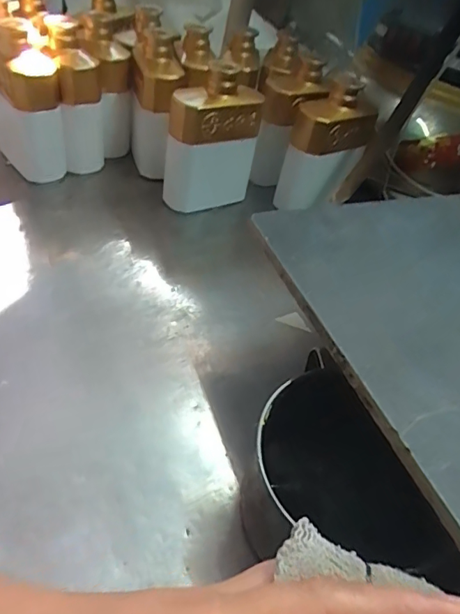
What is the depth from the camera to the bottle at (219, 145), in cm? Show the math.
Edges: (221, 59), (201, 211)
Real span across the line of sight ≈ 17.5 cm
Span in the image = √((221 − 201)² + (211 − 59)²) = 153 px
Focal length ≈ 480 px
Depth = focal length × real span / span in the image = 480 × 17.5 / 153 = 54.9 cm
